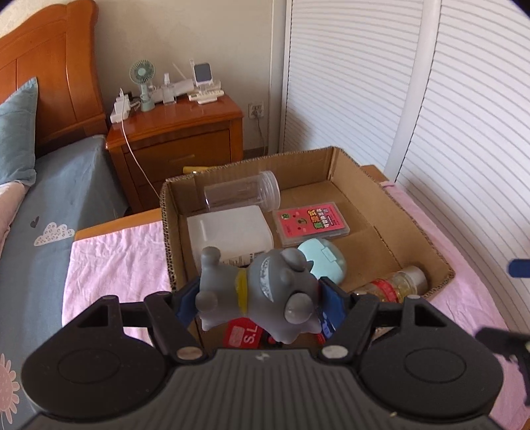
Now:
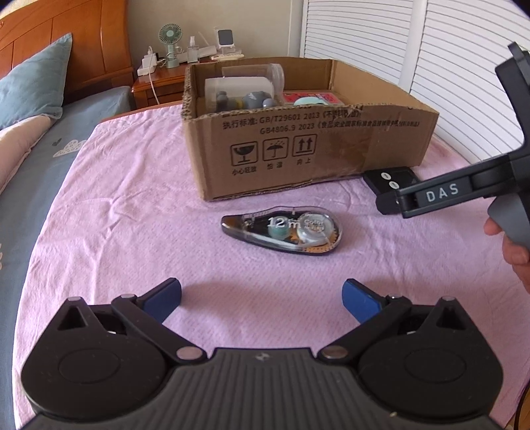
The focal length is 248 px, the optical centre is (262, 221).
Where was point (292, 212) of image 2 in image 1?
hidden
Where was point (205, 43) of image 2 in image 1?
[181, 76]
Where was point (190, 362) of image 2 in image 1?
on the gripper
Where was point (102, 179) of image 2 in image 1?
hidden
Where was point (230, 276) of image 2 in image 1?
out of view
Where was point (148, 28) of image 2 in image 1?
[118, 63]
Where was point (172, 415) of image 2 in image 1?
on the gripper
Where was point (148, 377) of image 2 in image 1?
on the gripper
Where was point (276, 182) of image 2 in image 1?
hidden
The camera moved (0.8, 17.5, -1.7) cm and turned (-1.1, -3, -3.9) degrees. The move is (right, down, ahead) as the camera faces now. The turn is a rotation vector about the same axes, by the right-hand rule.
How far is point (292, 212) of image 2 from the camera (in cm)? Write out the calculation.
Same point in image 1: hidden, so can't triangulate
Depth ≈ 18.3 cm
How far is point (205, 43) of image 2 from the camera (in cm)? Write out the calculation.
Same point in image 1: (181, 76)
Lens distortion: too large to triangulate
Depth ≈ 94.7 cm
